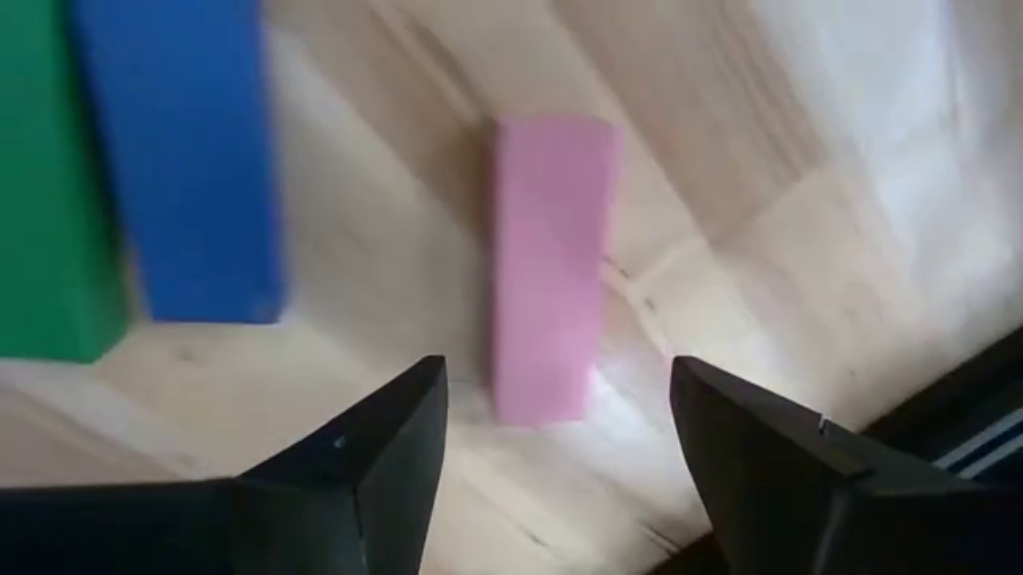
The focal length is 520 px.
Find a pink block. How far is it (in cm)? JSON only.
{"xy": [560, 150], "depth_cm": 11.7}
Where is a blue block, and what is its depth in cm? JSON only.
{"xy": [171, 50], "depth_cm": 9.1}
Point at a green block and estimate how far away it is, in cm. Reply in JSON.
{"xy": [61, 289], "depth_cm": 10.5}
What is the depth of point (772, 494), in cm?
7.2
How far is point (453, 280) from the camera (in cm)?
13.1
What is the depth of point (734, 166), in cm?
13.3
